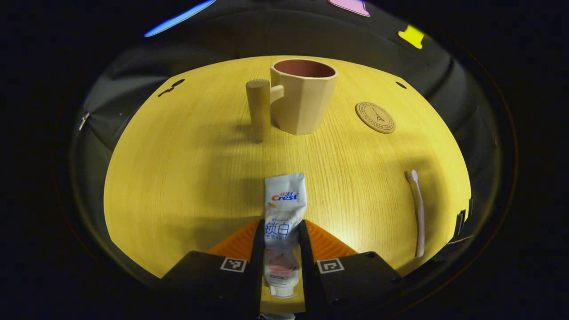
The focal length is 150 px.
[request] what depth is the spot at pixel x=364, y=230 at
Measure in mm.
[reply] 138
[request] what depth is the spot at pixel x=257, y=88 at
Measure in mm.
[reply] 105
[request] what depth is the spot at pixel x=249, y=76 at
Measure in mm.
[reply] 288
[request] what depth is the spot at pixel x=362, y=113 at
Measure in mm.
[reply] 226
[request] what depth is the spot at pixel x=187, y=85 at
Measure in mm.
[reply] 288
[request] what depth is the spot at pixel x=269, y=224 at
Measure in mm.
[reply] 124
